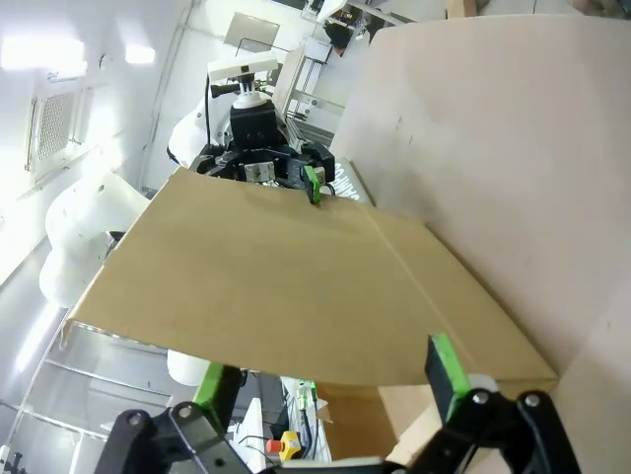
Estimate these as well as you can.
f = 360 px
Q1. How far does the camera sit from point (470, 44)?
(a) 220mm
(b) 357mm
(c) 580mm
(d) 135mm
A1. b

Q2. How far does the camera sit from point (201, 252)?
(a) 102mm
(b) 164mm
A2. b

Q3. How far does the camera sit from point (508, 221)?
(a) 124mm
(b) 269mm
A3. b

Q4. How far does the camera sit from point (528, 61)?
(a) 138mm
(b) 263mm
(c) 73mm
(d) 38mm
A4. b

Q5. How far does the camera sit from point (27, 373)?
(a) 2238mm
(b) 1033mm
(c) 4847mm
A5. a

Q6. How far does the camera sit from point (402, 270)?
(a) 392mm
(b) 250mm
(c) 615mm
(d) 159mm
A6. b

